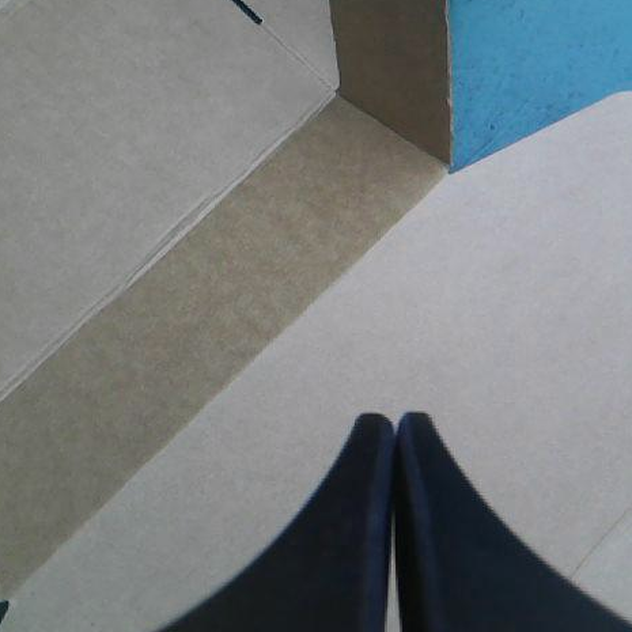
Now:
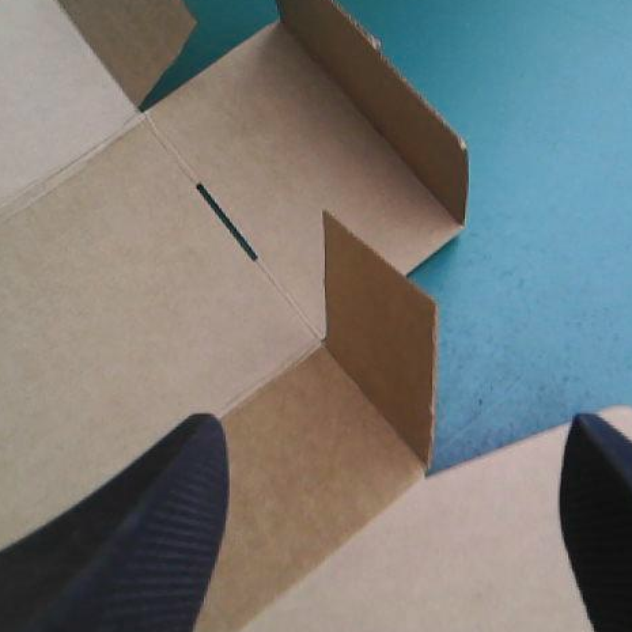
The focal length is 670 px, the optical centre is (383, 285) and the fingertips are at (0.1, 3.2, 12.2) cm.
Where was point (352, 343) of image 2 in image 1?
[366, 74]
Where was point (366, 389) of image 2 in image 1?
[384, 118]
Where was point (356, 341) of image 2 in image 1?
[369, 69]
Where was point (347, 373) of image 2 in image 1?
[364, 111]
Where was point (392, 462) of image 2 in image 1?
[417, 169]
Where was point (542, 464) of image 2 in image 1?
[555, 147]
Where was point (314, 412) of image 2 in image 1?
[338, 148]
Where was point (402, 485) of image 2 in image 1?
[429, 184]
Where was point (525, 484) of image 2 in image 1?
[540, 168]
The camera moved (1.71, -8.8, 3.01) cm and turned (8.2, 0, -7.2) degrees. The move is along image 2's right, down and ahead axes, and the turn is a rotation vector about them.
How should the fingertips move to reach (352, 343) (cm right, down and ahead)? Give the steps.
In image 1: (366, 74)
Lens distortion: small
With the camera's turn undone = (366, 74) rotated by (-8.2, 0, 7.2) degrees = (386, 175)
Parallax in y = 175 - 343 = -168 px
Pixels from centre = 175 - 285 = -110 px
Depth = (focal length * move down - pixels from centre * move ahead) / parallax = (670 * (-8.8) - (-110) * 3.01) / (-168) = (-5896 - (-331.1)) / (-168) = -5564.9 / (-168) = 33.1 cm
Right of the camera = (x - centre x) * depth / focal length = (352 - 383) * 33.1 / 670 = -1.5 cm
Down from the camera = (y - centre y) * depth / focal length = (343 - 285) * 33.1 / 670 = 2.9 cm
Offset = (right, down, depth) - fingertips = (-1.5, 2.9, 33.1) - (0.1, 3.2, 12.2) = (-1.6, -0.3, 20.9) cm
Between the fingers? no
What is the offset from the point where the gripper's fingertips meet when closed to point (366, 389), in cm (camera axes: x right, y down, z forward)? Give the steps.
In image 1: (384, 118)
Lens distortion: small
With the camera's turn undone = (384, 118) rotated by (-8.2, 0, 7.2) degrees = (398, 218)
Parallax in y = 218 - 389 = -171 px
Pixels from centre = 218 - 285 = -67 px
Depth = (focal length * move down - pixels from centre * move ahead) / parallax = (670 * (-8.8) - (-67) * 3.01) / (-171) = (-5896 - (-201.67)) / (-171) = -5694.33 / (-171) = 33.3 cm
Right of the camera = (x - centre x) * depth / focal length = (366 - 383) * 33.3 / 670 = -0.8 cm
Down from the camera = (y - centre y) * depth / focal length = (389 - 285) * 33.3 / 670 = 5.2 cm
Offset = (right, down, depth) - fingertips = (-0.8, 5.2, 33.3) - (0.1, 3.2, 12.2) = (-0.9, 2.0, 21.1) cm
Between the fingers? no
